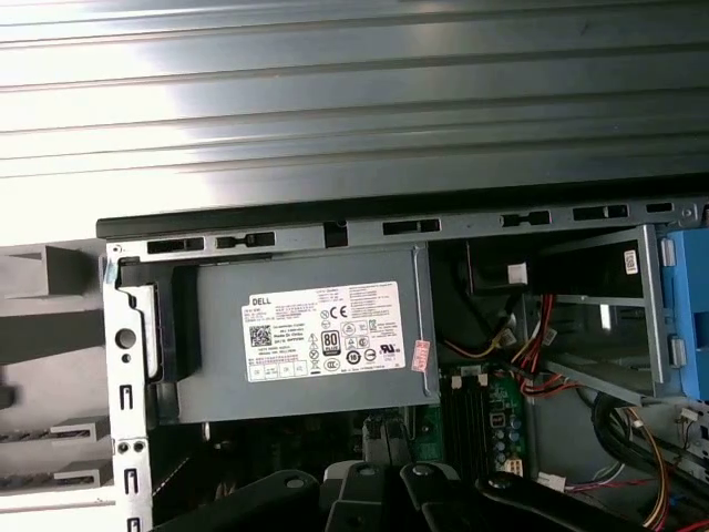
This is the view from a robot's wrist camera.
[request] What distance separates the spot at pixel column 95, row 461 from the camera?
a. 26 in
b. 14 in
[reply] b
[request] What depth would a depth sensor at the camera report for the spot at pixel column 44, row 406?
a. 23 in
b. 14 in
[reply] b
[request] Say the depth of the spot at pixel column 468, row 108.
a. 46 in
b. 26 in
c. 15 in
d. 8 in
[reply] c
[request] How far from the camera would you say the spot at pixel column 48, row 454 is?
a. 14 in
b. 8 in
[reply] a
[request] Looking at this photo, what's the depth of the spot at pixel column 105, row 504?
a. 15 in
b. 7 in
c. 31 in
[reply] a
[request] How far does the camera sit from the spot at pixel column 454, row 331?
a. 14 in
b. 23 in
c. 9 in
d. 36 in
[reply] a
